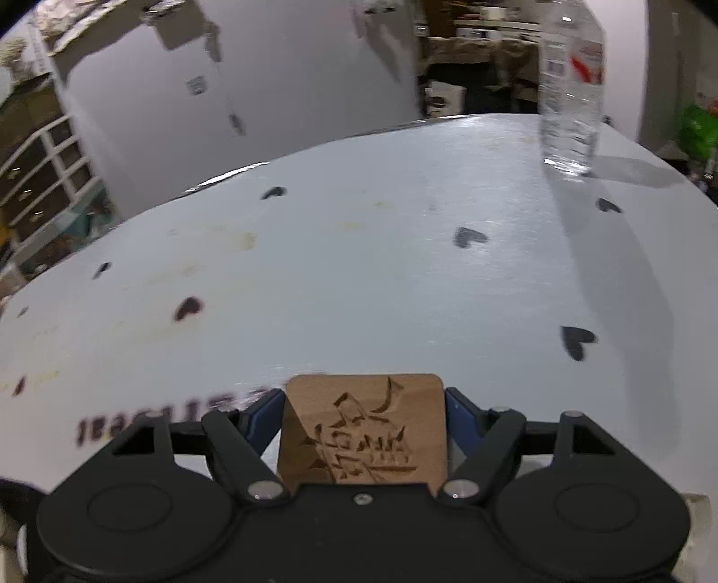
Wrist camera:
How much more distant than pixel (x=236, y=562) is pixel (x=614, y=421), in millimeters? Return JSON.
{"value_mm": 92}
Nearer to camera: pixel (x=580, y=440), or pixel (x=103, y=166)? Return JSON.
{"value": "pixel (x=580, y=440)"}
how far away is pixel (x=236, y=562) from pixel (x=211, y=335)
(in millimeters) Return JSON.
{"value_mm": 201}
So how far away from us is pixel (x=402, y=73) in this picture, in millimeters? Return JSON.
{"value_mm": 833}
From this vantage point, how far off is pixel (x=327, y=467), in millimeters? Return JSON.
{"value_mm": 112}
